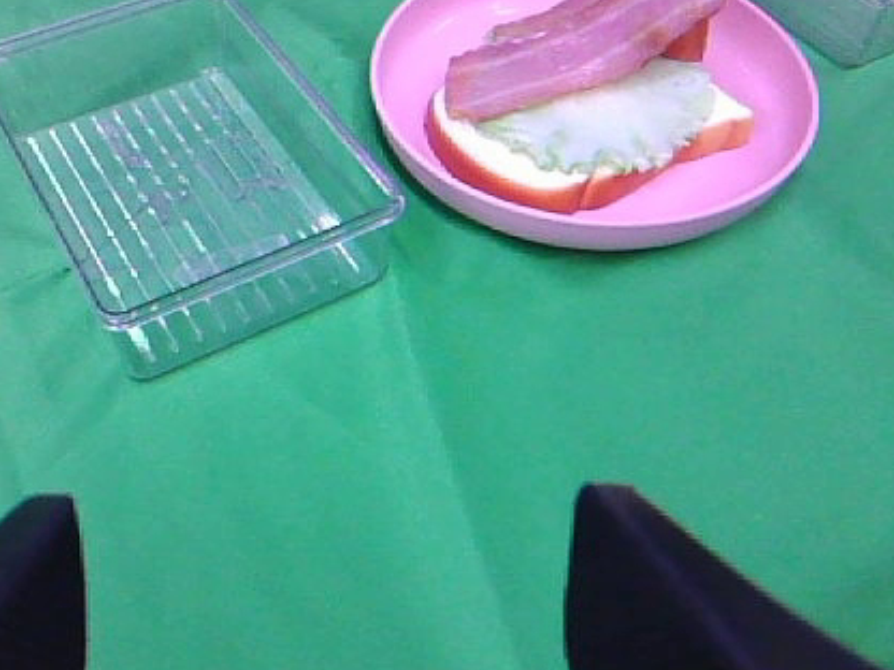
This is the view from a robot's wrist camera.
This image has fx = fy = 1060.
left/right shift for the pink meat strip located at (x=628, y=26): 15 centimeters to the right.
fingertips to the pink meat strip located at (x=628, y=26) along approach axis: 41 centimeters.
